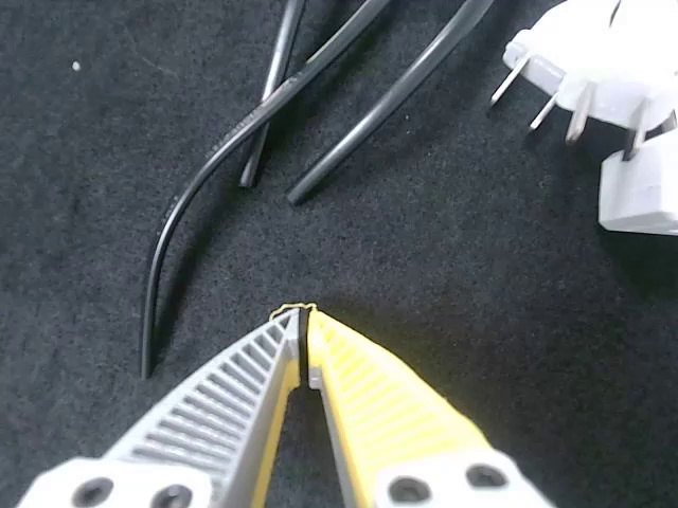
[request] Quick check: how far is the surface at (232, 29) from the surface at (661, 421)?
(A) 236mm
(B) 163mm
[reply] (B)
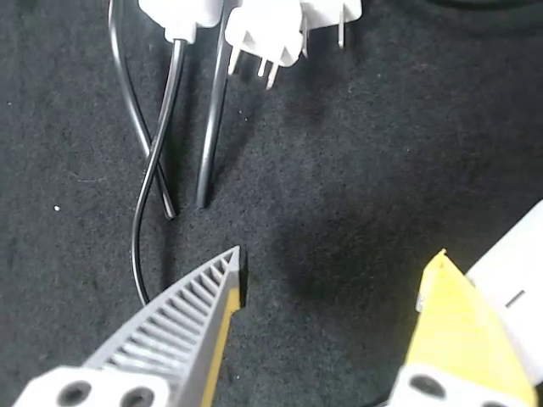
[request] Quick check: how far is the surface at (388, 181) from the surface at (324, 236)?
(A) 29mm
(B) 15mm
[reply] (A)
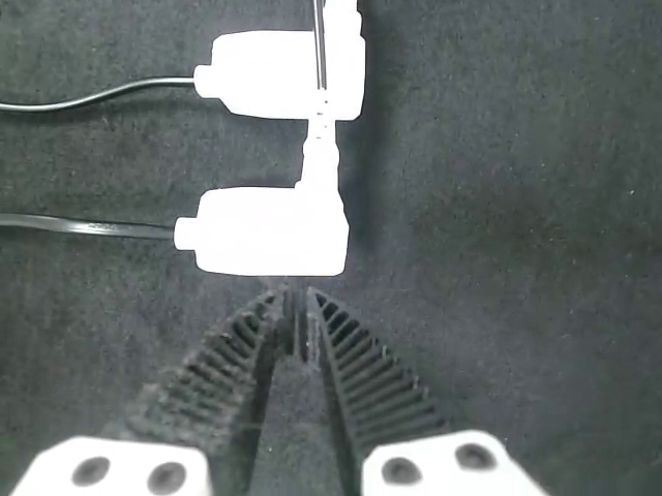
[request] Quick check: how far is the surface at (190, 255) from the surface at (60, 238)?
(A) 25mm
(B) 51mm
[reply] (B)
